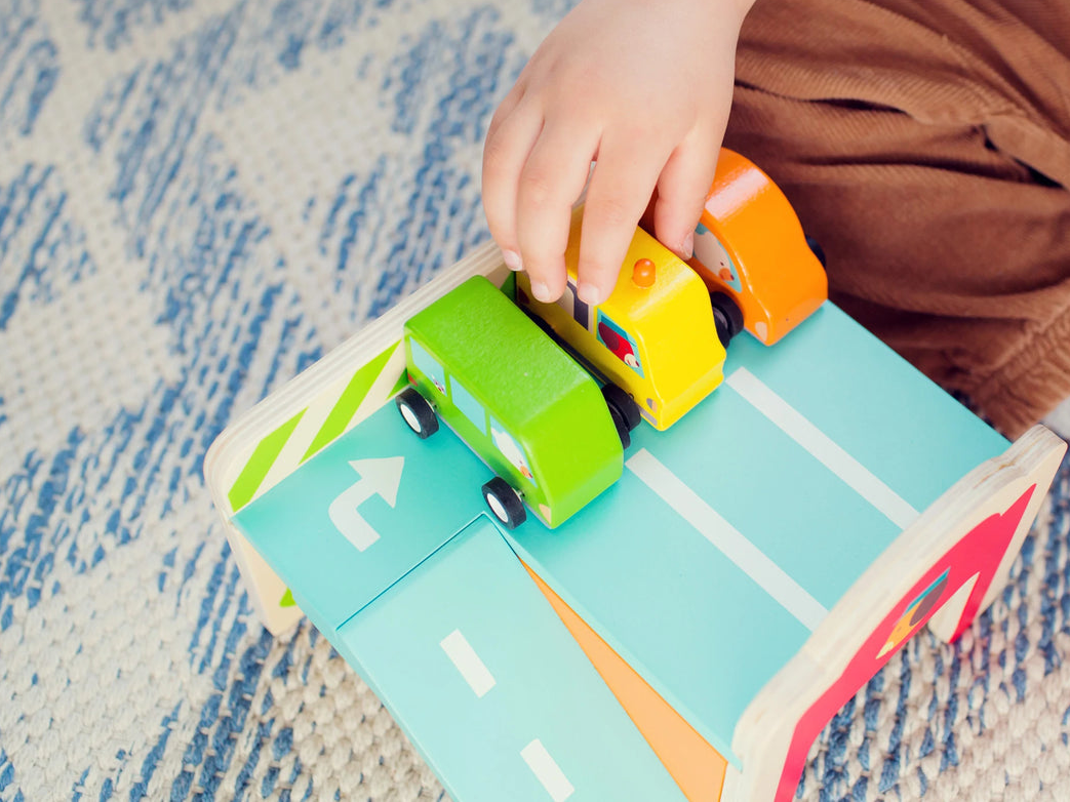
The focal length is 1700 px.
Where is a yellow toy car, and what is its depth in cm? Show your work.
Location: (640, 328)
Endpoints: (565, 259), (712, 392)
Span in the image = sqrt((712 - 565)**2 + (392 - 259)**2) = 198 px
Real span ~ 5.6 cm
Distance = focal length * real span / span in the image = 1700 * 5.6 / 198 = 48.1 cm
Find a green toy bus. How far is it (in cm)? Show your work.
Location: (515, 403)
Endpoints: (423, 312), (597, 495)
Span in the image = sqrt((597 - 423)**2 + (495 - 312)**2) = 253 px
Real span ~ 7.0 cm
Distance = focal length * real span / span in the image = 1700 * 7.0 / 253 = 47.0 cm
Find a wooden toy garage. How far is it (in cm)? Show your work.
Location: (639, 566)
Endpoints: (247, 572), (1019, 543)
Span in the image = sqrt((1019 - 247)**2 + (572 - 543)**2) = 773 px
Real span ~ 21.5 cm
Distance = focal length * real span / span in the image = 1700 * 21.5 / 773 = 47.3 cm
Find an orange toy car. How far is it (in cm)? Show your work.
Location: (755, 255)
Endpoints: (725, 149), (779, 339)
Span in the image = sqrt((779 - 725)**2 + (339 - 149)**2) = 198 px
Real span ~ 5.9 cm
Distance = focal length * real span / span in the image = 1700 * 5.9 / 198 = 50.7 cm
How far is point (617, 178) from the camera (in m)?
0.470
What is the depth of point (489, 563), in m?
0.476
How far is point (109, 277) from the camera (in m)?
0.633
